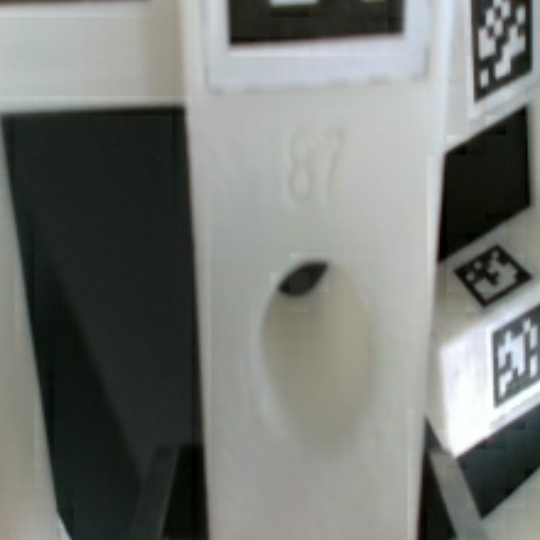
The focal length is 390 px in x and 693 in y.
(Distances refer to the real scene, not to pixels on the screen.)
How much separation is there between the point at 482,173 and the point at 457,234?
17 mm

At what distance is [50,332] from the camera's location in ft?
0.488

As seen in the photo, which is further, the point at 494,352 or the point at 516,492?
the point at 516,492

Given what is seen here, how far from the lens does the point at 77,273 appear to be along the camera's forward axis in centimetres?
14.6

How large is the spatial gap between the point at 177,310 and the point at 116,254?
26 millimetres

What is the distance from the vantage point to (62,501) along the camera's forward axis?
162mm

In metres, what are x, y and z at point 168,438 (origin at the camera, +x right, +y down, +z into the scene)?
(-0.043, 0.040, 0.164)

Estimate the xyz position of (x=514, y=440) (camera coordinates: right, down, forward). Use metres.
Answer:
(0.119, 0.047, 0.189)

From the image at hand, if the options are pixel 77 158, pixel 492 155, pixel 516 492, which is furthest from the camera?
pixel 516 492

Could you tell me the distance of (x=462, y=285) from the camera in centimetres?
15.1

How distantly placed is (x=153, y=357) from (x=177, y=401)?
1.5 cm

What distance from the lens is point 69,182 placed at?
140 millimetres

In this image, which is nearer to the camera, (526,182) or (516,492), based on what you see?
(526,182)

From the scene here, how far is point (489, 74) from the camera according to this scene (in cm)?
12.1

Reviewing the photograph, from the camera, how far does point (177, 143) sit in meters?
0.142

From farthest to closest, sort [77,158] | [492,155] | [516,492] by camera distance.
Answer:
[516,492]
[492,155]
[77,158]

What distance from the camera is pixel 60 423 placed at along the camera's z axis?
6.13 inches

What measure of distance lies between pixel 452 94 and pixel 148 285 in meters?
0.114

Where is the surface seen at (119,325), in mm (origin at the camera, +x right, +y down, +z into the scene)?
(-59, 12, 152)

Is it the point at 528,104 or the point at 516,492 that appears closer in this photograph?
the point at 528,104

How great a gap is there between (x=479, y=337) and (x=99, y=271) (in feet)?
0.461

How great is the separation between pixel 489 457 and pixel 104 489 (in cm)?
17.8

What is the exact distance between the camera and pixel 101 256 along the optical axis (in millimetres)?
146
